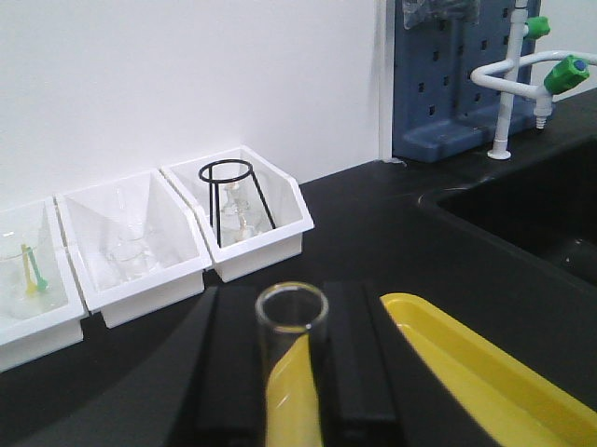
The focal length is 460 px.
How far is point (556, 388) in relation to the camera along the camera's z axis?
1.392 feet

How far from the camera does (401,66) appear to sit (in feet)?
2.961

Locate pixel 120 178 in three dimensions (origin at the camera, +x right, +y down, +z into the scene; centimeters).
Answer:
(-26.9, -4.1, 74.2)

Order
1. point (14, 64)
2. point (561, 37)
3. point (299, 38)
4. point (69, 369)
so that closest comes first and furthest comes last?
point (69, 369) < point (14, 64) < point (299, 38) < point (561, 37)

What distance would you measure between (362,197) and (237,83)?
11.96 inches

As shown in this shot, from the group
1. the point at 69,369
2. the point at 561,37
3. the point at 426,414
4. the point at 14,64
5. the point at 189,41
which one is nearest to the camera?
the point at 426,414

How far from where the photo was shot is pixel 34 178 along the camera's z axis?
0.679 m

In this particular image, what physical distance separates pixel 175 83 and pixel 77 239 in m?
0.291

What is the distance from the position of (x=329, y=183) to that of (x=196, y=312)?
2.683ft

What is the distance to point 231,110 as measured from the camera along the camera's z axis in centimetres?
79.2

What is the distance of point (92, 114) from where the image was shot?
0.684 meters

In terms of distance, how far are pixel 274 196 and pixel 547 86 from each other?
0.438 metres

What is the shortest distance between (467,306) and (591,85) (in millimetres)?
1059

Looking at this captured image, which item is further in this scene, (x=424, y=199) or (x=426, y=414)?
(x=424, y=199)

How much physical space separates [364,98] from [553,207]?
0.492m

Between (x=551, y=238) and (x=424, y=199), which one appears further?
(x=551, y=238)

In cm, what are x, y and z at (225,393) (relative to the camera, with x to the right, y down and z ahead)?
(-1.1, 3.2, 7.9)

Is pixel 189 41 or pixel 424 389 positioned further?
pixel 189 41

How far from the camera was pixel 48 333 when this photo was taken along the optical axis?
0.544m

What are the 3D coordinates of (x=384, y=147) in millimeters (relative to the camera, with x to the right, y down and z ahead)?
(206, -120, 984)

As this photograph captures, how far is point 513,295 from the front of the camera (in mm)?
586

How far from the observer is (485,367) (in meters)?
0.472

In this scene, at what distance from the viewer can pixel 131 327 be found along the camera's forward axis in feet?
1.940
